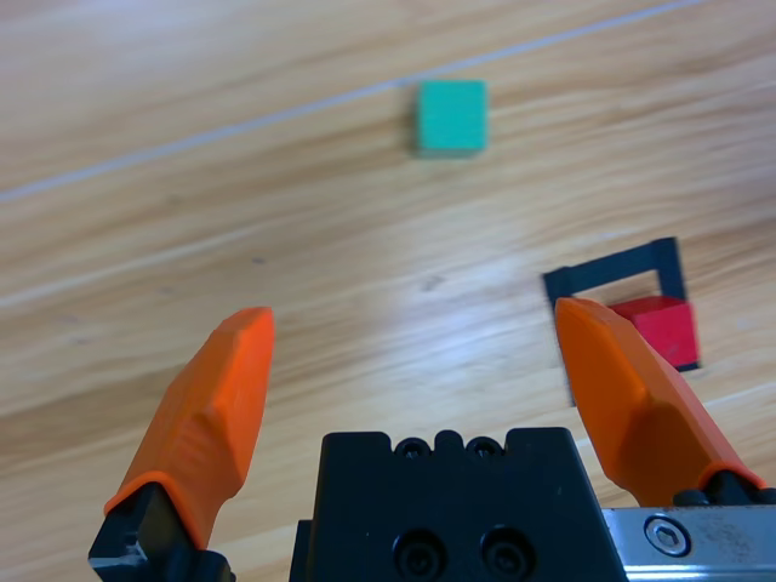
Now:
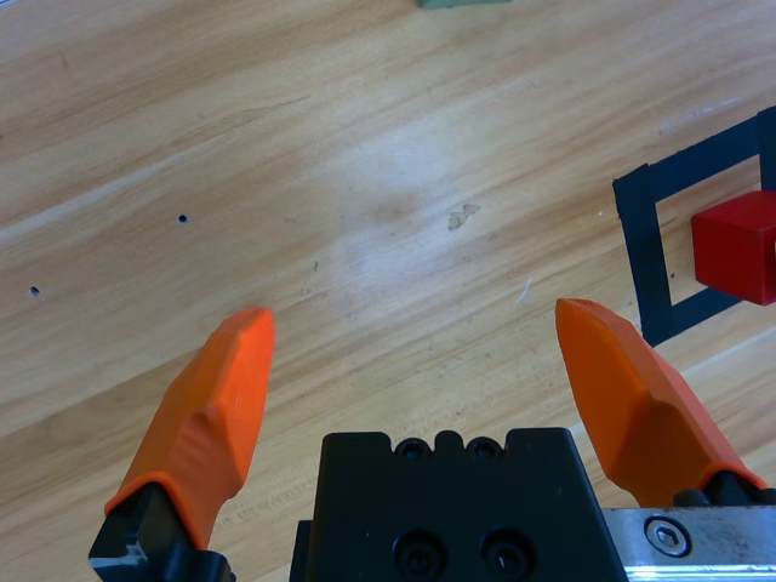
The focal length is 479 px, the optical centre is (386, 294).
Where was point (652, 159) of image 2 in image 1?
[570, 263]
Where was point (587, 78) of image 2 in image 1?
[522, 206]
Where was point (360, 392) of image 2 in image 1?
[350, 397]
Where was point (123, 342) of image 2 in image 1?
[206, 332]
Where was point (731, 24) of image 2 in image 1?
[623, 183]
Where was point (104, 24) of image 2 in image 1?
[240, 153]
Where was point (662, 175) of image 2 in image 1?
[579, 274]
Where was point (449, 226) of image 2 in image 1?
[422, 289]
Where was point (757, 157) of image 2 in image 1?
[654, 271]
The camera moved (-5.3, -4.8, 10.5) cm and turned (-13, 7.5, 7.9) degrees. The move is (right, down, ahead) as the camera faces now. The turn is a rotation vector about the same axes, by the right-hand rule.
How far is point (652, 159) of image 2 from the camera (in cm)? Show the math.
Same point in image 1: (570, 263)
Lens distortion: small
Corrected for the turn = (570, 263) rotated by (13, -7.5, -7.9) degrees = (494, 133)
Parallax in x = 494 - 652 = -158 px
Pixels from centre = 494 - 386 = 108 px
Depth = (focal length × move right - pixels from centre × move ahead) / parallax = (479 × (-5.3) - 108 × 10.5) / (-158) = (-2538.7 - 1134) / (-158) = -3672.7 / (-158) = 23.2 cm
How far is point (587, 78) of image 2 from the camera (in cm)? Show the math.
Same point in image 1: (522, 206)
Lens distortion: small
Corrected for the turn = (522, 206) rotated by (13, -7.5, -7.9) degrees = (442, 76)
Parallax in x = 442 - 587 = -145 px
Pixels from centre = 442 - 386 = 56 px
Depth = (focal length × move right - pixels from centre × move ahead) / parallax = (479 × (-5.3) - 56 × 10.5) / (-145) = (-2538.7 - 588) / (-145) = -3126.7 / (-145) = 21.6 cm
